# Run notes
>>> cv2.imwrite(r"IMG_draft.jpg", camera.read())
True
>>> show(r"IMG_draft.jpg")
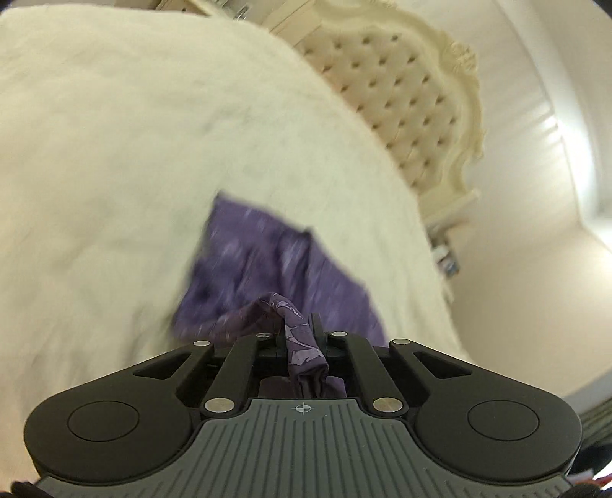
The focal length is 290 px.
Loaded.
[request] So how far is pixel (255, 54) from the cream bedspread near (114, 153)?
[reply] That's roughly 847 millimetres.
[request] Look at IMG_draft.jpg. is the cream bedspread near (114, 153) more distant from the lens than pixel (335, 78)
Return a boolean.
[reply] False
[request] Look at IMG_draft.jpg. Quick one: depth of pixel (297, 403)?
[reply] Roughly 65 millimetres from the viewpoint.
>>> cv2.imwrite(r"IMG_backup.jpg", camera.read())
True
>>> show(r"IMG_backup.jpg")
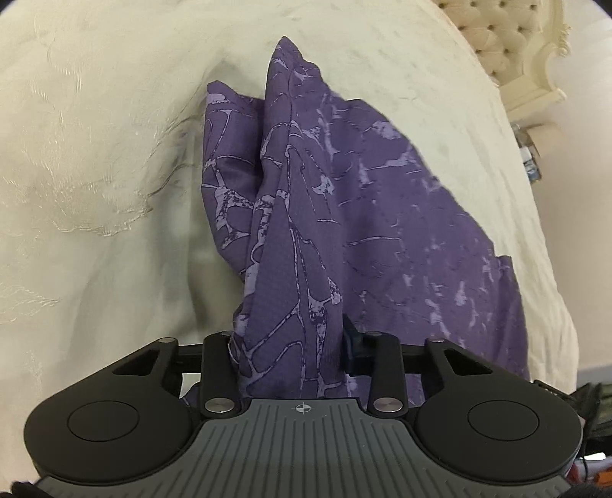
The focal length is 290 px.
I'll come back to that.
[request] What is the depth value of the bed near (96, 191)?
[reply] Looks like 116 millimetres.
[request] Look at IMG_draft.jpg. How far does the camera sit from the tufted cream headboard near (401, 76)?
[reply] Roughly 1315 millimetres.
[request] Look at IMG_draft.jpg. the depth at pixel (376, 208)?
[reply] It's 1041 millimetres away.
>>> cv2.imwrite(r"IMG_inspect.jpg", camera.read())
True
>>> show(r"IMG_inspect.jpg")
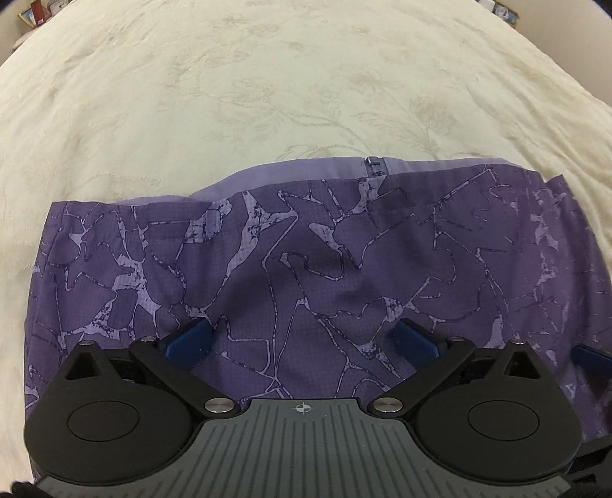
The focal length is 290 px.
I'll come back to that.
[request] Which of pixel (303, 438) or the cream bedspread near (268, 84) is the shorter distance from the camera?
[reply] Should be pixel (303, 438).
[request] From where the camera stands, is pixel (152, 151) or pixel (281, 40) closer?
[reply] Pixel (152, 151) sits closer.
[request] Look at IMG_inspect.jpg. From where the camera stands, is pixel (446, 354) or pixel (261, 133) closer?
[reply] Pixel (446, 354) is closest.
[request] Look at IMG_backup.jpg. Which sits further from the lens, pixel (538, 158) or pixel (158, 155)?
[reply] That would be pixel (538, 158).
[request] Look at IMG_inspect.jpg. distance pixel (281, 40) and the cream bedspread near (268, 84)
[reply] I get 105 millimetres.
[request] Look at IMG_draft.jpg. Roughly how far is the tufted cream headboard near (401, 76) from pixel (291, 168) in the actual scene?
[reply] That's roughly 1213 millimetres.
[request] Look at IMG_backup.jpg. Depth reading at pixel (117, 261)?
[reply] I'd estimate 120 millimetres.
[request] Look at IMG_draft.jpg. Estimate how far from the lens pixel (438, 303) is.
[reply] It's 1095 millimetres away.
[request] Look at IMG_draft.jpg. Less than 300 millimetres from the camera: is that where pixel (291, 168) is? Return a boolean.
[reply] False
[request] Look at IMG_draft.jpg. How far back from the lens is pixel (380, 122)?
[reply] The depth is 1525 millimetres.
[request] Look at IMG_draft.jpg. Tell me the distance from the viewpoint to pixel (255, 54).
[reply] It's 839 millimetres away.
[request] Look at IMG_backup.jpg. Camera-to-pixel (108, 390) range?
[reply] Somewhere near 60 millimetres.
